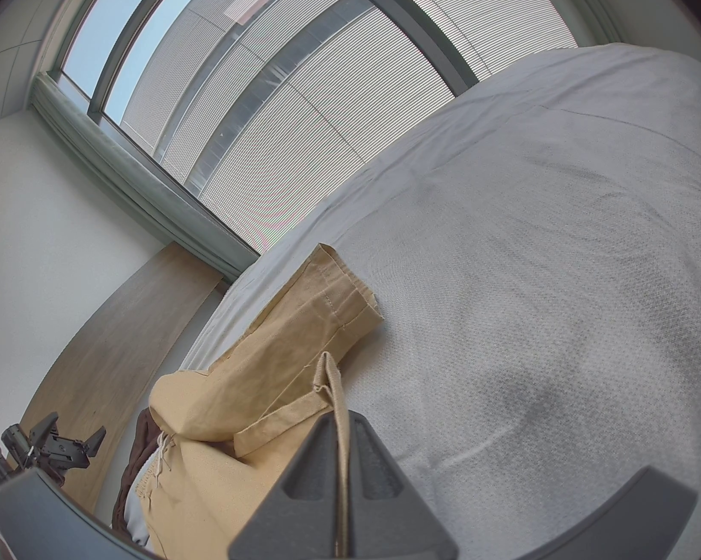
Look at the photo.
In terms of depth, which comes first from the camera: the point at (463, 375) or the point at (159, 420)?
point at (463, 375)
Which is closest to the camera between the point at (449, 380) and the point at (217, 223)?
point at (449, 380)
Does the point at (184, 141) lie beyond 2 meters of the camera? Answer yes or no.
no
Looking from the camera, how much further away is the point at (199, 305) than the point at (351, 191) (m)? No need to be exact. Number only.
0.46
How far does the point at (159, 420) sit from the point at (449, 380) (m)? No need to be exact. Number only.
0.29
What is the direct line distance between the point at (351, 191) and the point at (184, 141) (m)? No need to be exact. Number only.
1.15
